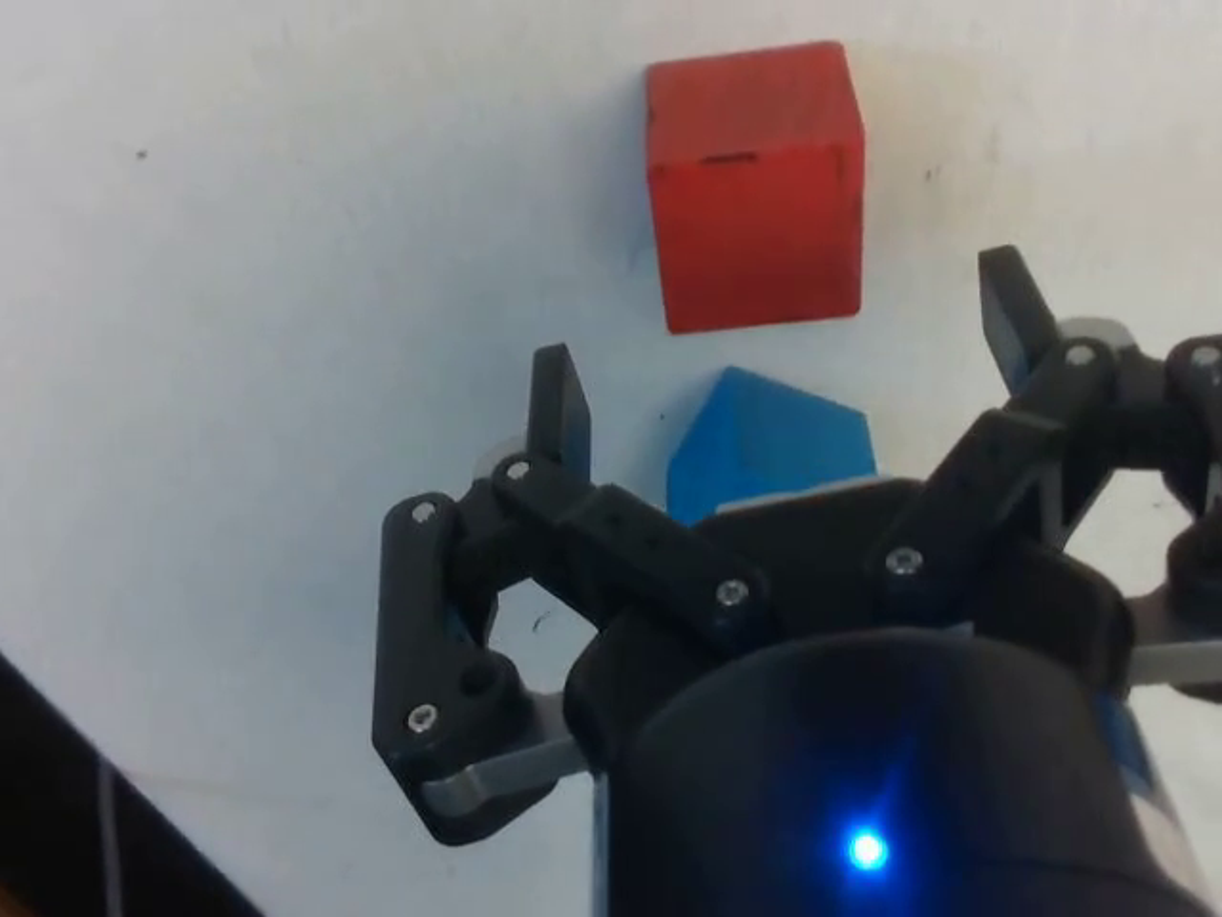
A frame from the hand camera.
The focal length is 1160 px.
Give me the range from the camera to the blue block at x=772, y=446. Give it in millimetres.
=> In this image, the depth of the blue block at x=772, y=446 is roughly 342 millimeters.
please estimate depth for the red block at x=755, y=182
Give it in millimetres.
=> The red block at x=755, y=182 appears at a camera distance of 261 millimeters.
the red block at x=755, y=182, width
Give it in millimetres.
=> The real-world width of the red block at x=755, y=182 is close to 48 millimeters.
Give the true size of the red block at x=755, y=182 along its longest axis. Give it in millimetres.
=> The longest measurement of the red block at x=755, y=182 is around 67 millimeters.
